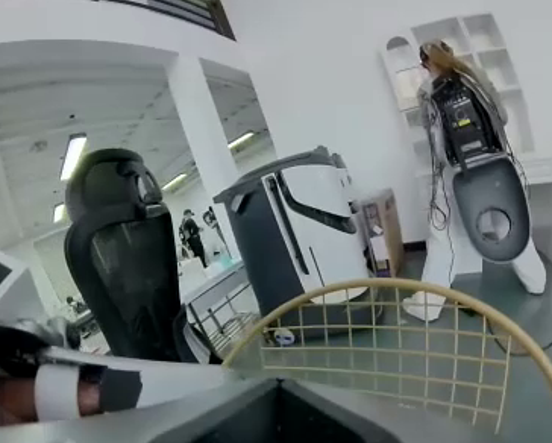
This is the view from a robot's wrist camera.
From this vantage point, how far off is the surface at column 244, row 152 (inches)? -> approx. 207.7 inches
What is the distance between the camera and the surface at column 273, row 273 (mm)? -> approx. 1219 millimetres
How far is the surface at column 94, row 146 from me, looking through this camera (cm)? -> approx. 289.5 centimetres
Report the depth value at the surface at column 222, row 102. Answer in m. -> approx. 3.370 metres
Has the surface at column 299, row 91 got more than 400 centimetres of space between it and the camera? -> no
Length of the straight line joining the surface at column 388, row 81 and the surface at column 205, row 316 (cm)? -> approx. 228.9 centimetres
